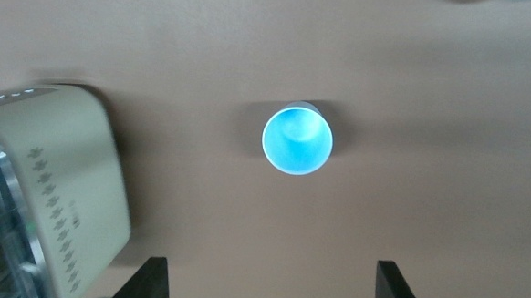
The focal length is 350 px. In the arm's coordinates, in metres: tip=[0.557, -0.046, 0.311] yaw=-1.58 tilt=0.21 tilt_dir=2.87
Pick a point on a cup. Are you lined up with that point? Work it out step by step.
Cup: at (296, 138)
Where the gripper would land: (299, 124)
Gap right in the image ≈ -0.004 m
Gap up in the image ≈ -0.018 m
Image right, in the arm's axes = (cos(yaw), sin(yaw)) = (cos(-1.58), sin(-1.58)) = (-0.009, -1.000)
Image up, in the arm's axes = (-sin(yaw), cos(yaw)) = (1.000, -0.009)
Move = gap right * image right + gap up * image up = -0.004 * (-0.009, -1.000) + (-0.018) * (1.000, -0.009) = (-0.018, 0.004) m
Goal = tip + move = (0.557, -0.046) + (-0.018, 0.004) = (0.539, -0.042) m
Distance to move = sqrt((-0.018)^2 + 0.004^2) = 0.018 m
Lined up (within 0.02 m)? 0.018 < 0.02, so yes
